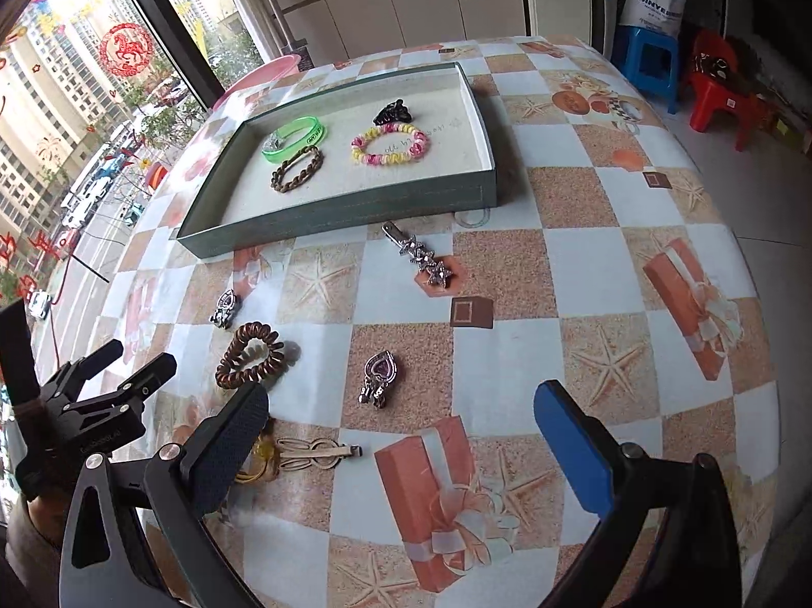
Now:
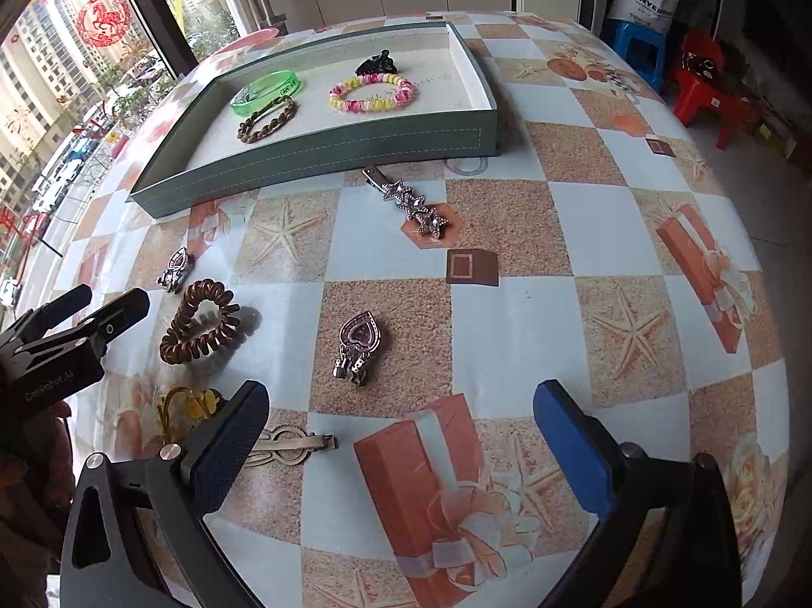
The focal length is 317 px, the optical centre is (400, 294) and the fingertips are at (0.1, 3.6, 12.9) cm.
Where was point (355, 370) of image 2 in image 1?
[376, 396]
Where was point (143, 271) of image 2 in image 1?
[192, 306]
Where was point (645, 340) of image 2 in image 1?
[621, 372]
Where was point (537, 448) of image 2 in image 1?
[518, 460]
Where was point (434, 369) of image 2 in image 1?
[438, 396]
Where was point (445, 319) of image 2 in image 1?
[448, 356]
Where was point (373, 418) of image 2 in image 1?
[390, 433]
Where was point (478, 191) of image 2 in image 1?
[480, 242]
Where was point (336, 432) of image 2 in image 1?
[361, 443]
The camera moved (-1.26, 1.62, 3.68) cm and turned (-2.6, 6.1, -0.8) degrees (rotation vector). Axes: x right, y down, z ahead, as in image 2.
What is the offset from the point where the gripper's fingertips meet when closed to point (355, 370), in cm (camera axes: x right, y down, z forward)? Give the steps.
Match in image 1: (376, 396)
Lens distortion: small
With the camera's turn undone = (376, 396) rotated by (2.6, -6.1, 0.8) degrees = (341, 381)
Parallax in x = 341 - 355 = -14 px
Pixels from centre = 341 - 400 = -59 px
Depth = (focal length * move right - pixels from centre * move ahead) / parallax = (317 * (-1.26) - (-59) * 3.68) / (-14) = (-399.42 - (-217.12)) / (-14) = -182.3 / (-14) = 13.0 cm
Right of the camera = (x - centre x) * depth / focal length = (355 - 400) * 13.0 / 317 = -1.8 cm
Down from the camera = (y - centre y) * depth / focal length = (370 - 294) * 13.0 / 317 = 3.1 cm
From the fingertips = (right, down, depth) - fingertips = (-1.8, 3.1, 13.0) - (0.1, 3.6, 12.9) = (-1.9, -0.5, 0.1) cm
If I closed now, would that point be between the fingertips? maybe
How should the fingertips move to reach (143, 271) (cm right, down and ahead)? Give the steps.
Match in image 1: (192, 306)
Lens distortion: too large to triangulate
Depth ≈ 19.1 cm
Right of the camera ≈ -20.6 cm
Down from the camera ≈ -1.9 cm
From the fingertips = (right, down, depth) - fingertips = (-20.6, -1.9, 19.1) - (0.1, 3.6, 12.9) = (-20.7, -5.5, 6.2) cm
If I closed now, would that point be between the fingertips? no
